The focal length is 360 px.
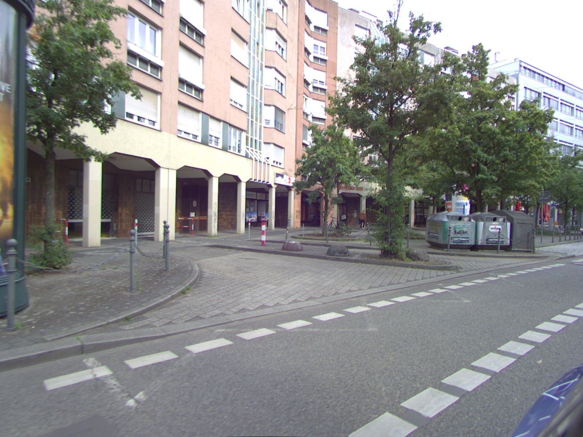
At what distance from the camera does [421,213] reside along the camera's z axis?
46.5 meters

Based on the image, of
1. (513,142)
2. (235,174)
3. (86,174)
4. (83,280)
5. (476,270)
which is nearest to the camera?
(83,280)

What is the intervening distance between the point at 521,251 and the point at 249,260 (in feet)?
40.1

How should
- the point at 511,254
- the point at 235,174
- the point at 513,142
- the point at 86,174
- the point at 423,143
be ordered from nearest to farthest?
the point at 86,174 → the point at 511,254 → the point at 513,142 → the point at 423,143 → the point at 235,174

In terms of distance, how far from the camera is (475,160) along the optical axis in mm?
18501

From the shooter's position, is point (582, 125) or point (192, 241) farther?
point (582, 125)

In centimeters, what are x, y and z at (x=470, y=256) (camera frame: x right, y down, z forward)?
(682, 141, 1448)

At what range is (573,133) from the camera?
6416cm

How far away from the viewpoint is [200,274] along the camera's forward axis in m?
8.44

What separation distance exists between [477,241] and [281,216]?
65.4 ft

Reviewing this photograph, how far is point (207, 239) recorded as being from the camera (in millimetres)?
17171

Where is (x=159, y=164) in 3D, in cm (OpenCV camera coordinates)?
(-573, -227, 1528)

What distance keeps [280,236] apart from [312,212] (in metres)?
23.8

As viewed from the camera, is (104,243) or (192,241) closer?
(104,243)

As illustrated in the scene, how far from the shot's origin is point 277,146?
2718cm

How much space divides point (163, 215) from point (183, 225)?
4765 mm

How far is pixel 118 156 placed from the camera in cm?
1441

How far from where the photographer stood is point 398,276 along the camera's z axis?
952cm

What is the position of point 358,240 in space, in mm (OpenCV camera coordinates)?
(3355, 1095, 18754)

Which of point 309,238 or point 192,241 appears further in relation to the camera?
point 309,238

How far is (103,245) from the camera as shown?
1263cm

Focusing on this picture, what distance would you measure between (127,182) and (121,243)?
13.2 ft

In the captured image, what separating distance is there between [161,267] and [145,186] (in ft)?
36.3
